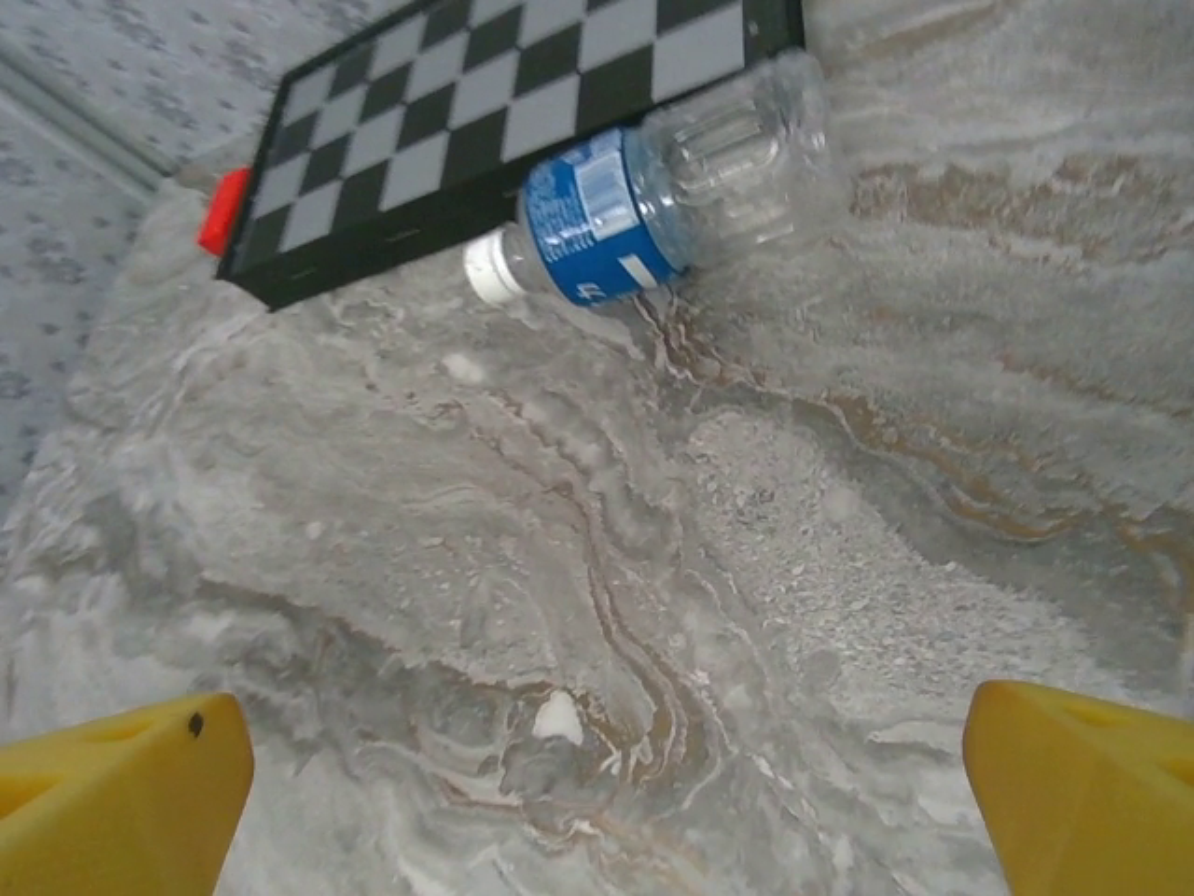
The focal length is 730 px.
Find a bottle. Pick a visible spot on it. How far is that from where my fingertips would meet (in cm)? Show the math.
Where the fingertips would meet: pixel (607, 724), depth ≈ 9.3 cm
Bottle: pixel (732, 168), depth ≈ 26.8 cm
Forward = object depth - fingertip depth = 26.8 - 9.3 = 17.5 cm
Right of the fingertips ≈ 4.8 cm
Down from the fingertips ≈ -13.9 cm
Distance = √(forward² + right² + down²) = √(17.5² + 4.8² + (-13.9)²) = 22.9 cm
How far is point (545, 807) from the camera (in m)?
0.26
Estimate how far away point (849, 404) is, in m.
0.26
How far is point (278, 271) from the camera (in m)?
0.43
